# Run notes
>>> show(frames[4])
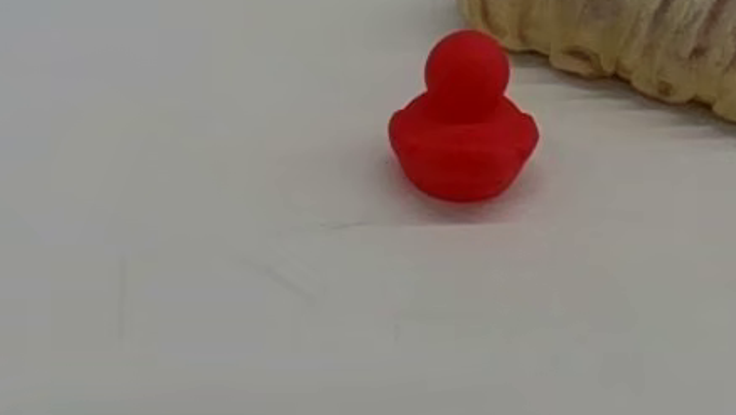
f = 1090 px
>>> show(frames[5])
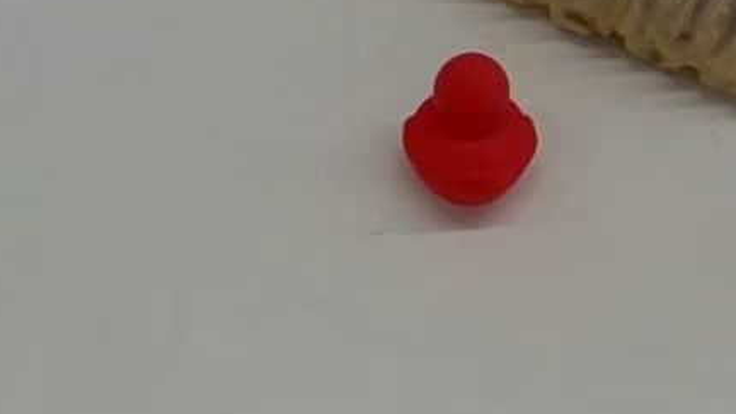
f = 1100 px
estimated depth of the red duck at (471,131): 37.9 cm
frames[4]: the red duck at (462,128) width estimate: 3.8 cm
